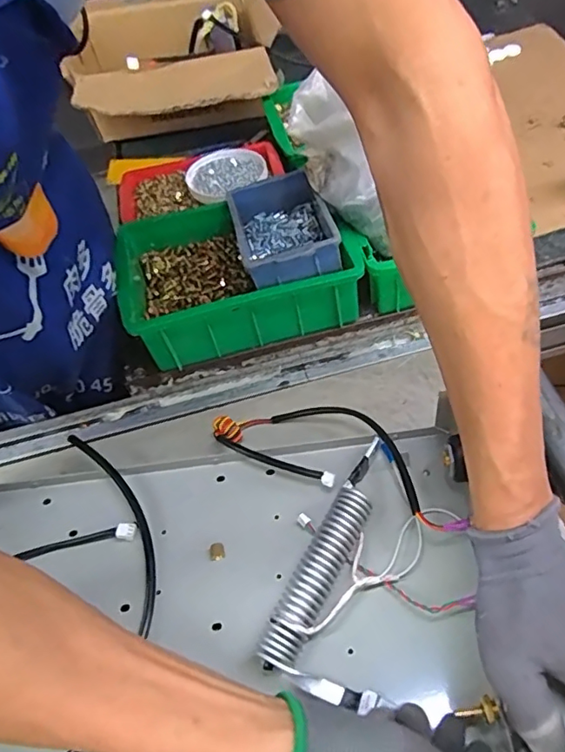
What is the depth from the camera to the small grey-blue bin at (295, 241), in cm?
57.2
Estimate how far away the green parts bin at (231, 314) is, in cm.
60.1
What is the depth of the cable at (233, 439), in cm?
49.2
